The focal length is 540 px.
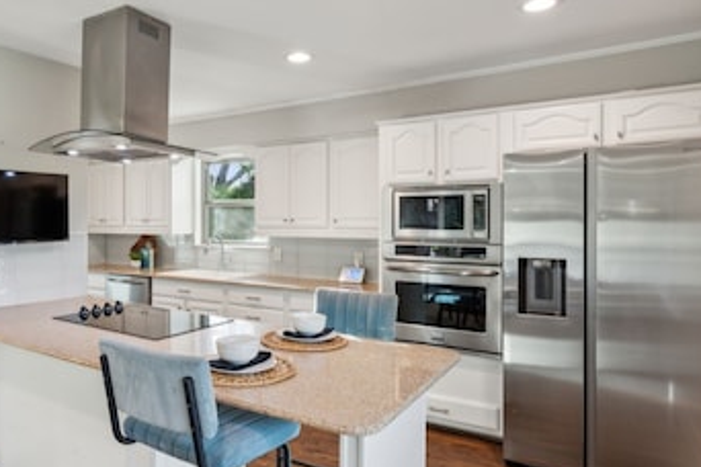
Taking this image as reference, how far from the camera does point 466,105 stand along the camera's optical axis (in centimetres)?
382

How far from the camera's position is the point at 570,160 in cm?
308

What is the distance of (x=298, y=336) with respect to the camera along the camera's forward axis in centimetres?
221

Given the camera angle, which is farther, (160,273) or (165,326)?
(160,273)

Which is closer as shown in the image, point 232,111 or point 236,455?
point 236,455

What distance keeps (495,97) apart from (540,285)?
131cm

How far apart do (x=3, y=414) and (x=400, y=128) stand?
2.97 m

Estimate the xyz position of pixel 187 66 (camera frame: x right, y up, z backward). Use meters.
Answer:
(-1.09, 1.10, -3.37)

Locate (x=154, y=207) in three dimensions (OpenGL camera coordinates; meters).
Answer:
(-1.95, 0.25, -5.02)

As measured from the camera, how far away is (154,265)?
528 centimetres

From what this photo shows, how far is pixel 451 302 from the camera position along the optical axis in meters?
3.52

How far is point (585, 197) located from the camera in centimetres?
306

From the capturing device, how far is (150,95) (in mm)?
2467

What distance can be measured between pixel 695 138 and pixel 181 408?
9.32ft

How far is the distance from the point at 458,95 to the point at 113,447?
305cm

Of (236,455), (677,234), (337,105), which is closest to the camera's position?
(236,455)

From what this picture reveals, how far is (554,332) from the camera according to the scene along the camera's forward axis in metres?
3.13

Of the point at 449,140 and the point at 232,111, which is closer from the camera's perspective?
the point at 449,140

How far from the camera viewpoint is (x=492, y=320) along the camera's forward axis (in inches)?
134

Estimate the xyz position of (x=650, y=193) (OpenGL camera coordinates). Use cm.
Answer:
(143, 20, -291)

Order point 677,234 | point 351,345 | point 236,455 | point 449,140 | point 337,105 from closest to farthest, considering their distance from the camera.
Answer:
point 236,455, point 351,345, point 677,234, point 449,140, point 337,105

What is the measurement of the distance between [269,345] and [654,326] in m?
1.95

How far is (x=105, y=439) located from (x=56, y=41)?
2120 millimetres
